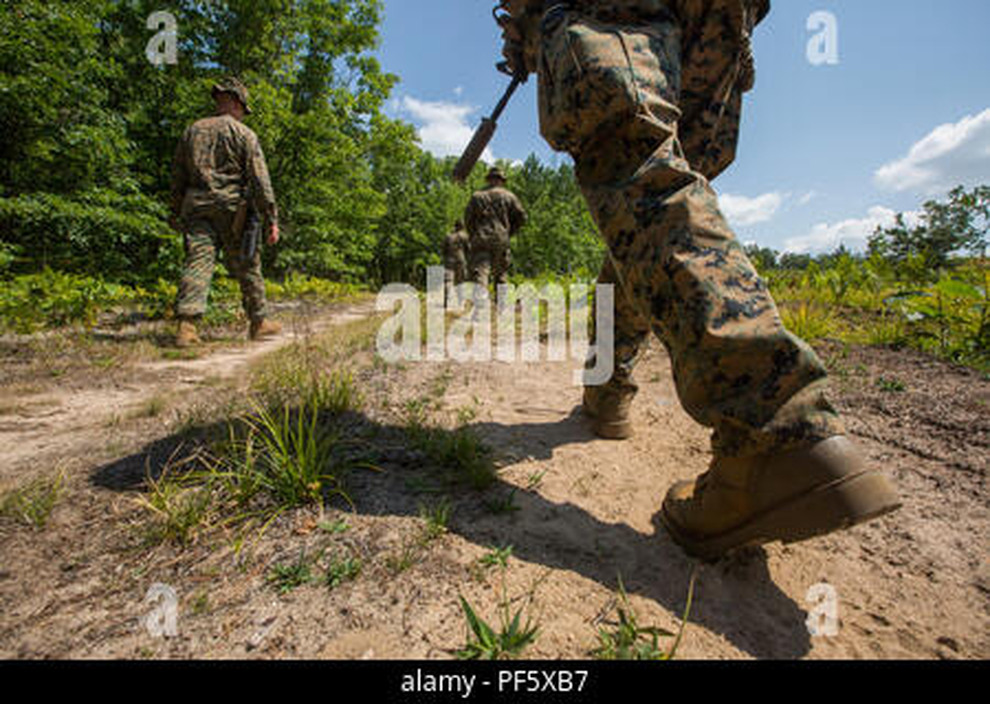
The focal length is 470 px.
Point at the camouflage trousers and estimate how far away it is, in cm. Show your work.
Position in the image: (676, 243)
Edges: (566, 18), (777, 449)
Size in the image = sqrt((777 - 566)^2 + (449 - 18)^2) = 480 px
Real size: about 71.8 cm
Depth = focal length * real size / size in the image = 470 * 71.8 / 480 = 70.3 cm
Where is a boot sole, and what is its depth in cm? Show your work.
Position in the image: (799, 518)
Edges: (680, 546), (896, 493)
Size in the image = sqrt((896 - 680)^2 + (546 - 493)^2) = 222 px
Real size: about 29.2 cm
Depth = focal length * real size / size in the image = 470 * 29.2 / 222 = 61.8 cm
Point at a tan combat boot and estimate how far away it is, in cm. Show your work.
Position in the image: (775, 500)
Edges: (663, 520), (887, 480)
Size in the image = sqrt((887 - 663)^2 + (520 - 480)^2) = 228 px
Real size: about 31.3 cm
Depth = focal length * real size / size in the image = 470 * 31.3 / 228 = 64.5 cm
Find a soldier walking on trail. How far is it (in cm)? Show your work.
Position in the image: (221, 210)
Edges: (199, 342), (225, 80)
Size in the image = sqrt((225 - 199)^2 + (342 - 80)^2) = 263 px
Real size: about 148.1 cm
Depth = focal length * real size / size in the image = 470 * 148.1 / 263 = 264.7 cm
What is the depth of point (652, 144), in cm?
74.7
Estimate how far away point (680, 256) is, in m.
0.681
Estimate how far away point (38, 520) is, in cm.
83.2
